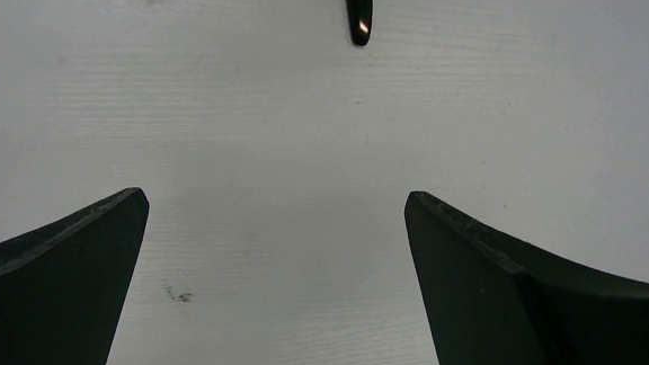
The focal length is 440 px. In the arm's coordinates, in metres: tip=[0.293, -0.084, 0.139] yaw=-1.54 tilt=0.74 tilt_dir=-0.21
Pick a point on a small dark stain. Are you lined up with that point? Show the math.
Small dark stain: at (177, 295)
Where the gripper would land if lowered straight down: (239, 141)
Gap right in the image ≈ -0.042 m
Gap up in the image ≈ -0.101 m
Image right, in the arm's axes = (cos(yaw), sin(yaw)) = (cos(-1.54), sin(-1.54)) = (0.031, -1.000)
Image up, in the arm's axes = (-sin(yaw), cos(yaw)) = (1.000, 0.031)
Move = gap right × image right + gap up × image up = -0.042 × (0.031, -1.000) + (-0.101) × (1.000, 0.031) = (-0.102, 0.039) m
New position = tip + move = (0.293, -0.084) + (-0.102, 0.039) = (0.191, -0.045) m
Length of the move = √((-0.102)² + 0.039²) = 0.109 m
Lined up (within 0.02 m)? 0.109 ≥ 0.02, so no
